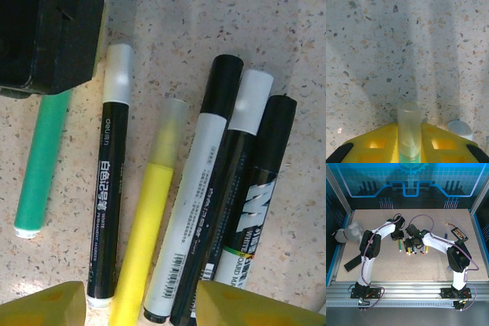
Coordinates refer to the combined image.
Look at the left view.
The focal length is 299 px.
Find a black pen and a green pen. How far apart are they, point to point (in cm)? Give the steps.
Black pen: pixel (103, 197), depth ~ 16.0 cm
Green pen: pixel (43, 163), depth ~ 16.9 cm
Offset in the image plane ~ 4.0 cm
Depth offset = 16.9 - 16.0 = 0.9 cm
Straight-line distance = sqrt(offset in the image plane**2 + depth offset**2) = sqrt(4.0**2 + 0.9**2) = 4.1 cm
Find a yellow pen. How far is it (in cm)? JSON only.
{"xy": [147, 228], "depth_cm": 15.9}
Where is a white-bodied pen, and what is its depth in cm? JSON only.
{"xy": [191, 220], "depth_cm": 15.3}
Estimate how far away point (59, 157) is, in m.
0.179
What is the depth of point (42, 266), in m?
0.182
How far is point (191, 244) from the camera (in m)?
0.154
